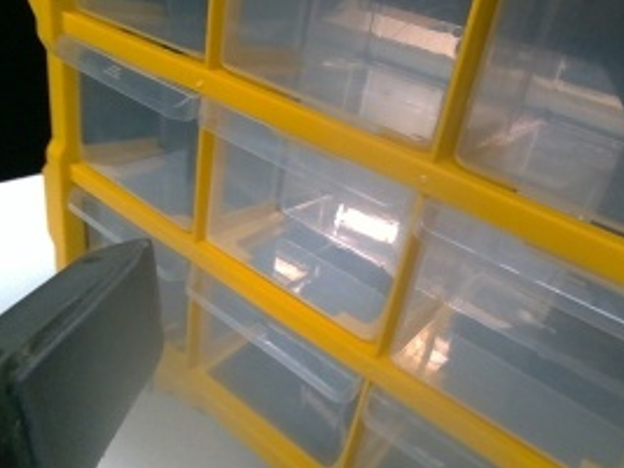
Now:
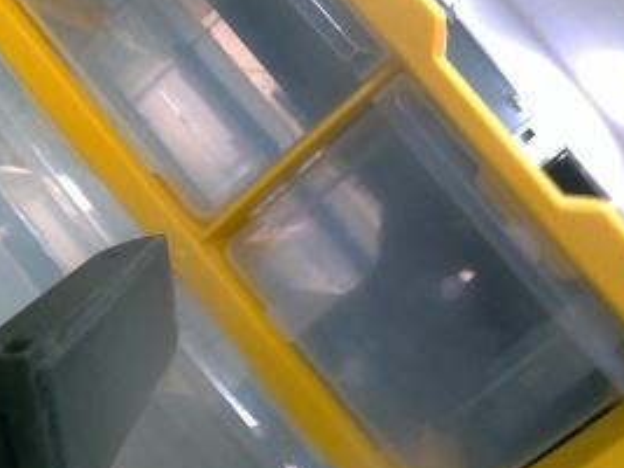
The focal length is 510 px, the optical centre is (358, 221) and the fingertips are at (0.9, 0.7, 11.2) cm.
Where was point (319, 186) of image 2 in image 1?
[512, 91]
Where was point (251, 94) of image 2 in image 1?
[424, 58]
